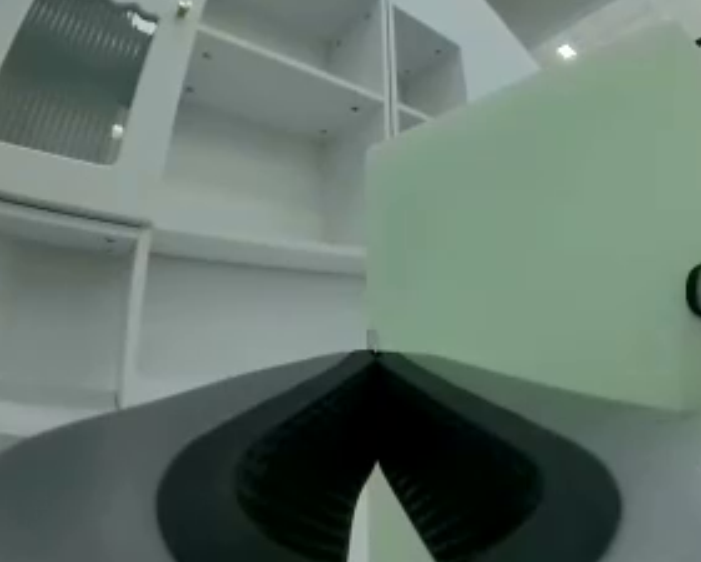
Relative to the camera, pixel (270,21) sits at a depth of 79.0 centimetres.
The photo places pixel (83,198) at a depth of 39.1 centimetres.
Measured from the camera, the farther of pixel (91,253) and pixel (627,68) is pixel (91,253).
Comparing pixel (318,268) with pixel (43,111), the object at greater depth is pixel (318,268).
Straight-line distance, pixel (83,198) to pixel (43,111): 12.6 centimetres.
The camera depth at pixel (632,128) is 14.5 centimetres.
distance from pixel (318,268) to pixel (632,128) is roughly 69.7 centimetres
